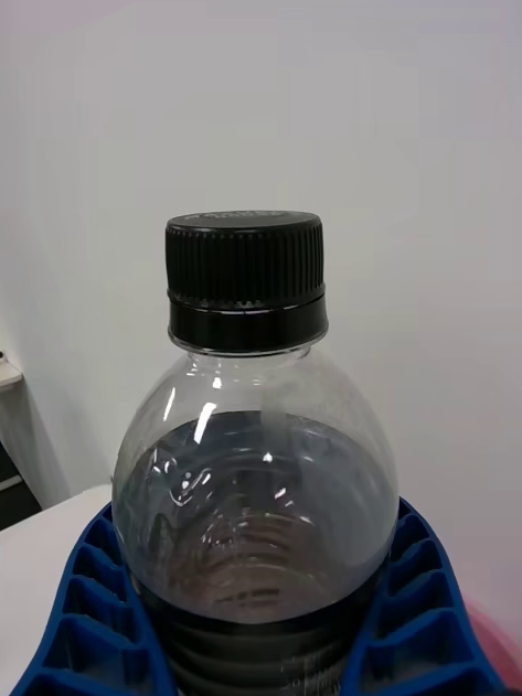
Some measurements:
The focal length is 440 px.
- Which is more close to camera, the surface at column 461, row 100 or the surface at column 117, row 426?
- The surface at column 461, row 100
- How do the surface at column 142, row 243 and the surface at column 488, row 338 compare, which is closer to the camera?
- The surface at column 488, row 338
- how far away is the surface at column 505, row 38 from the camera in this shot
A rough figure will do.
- 21 centimeters
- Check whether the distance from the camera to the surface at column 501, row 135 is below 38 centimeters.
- Yes
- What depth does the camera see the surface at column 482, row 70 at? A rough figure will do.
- 22 centimeters
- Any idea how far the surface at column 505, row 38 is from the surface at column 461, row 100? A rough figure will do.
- 3 centimeters
